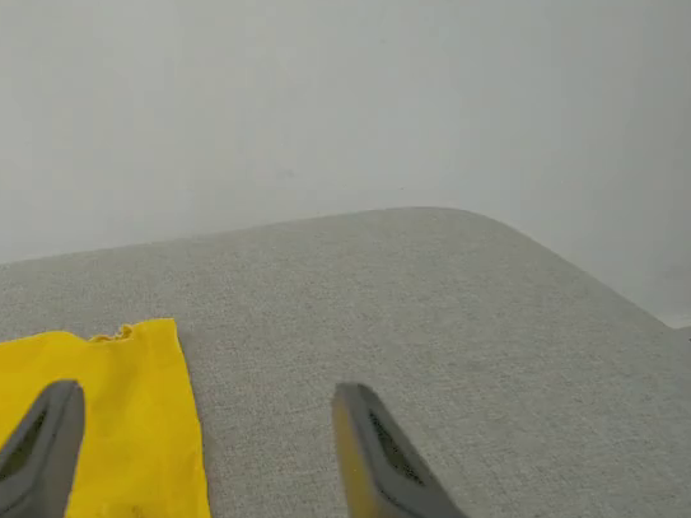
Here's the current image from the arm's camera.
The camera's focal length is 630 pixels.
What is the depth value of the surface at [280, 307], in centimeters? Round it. Looks like 36 cm.
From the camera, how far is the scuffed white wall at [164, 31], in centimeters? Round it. The scuffed white wall at [164, 31] sits about 54 cm away.
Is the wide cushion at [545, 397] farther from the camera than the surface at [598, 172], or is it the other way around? I think the surface at [598, 172].
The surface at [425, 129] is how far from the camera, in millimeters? Its depth is about 663 mm.
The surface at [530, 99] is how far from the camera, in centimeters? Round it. I'd estimate 69 cm.
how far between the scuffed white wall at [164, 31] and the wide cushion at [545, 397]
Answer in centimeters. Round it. Roughly 43 cm.
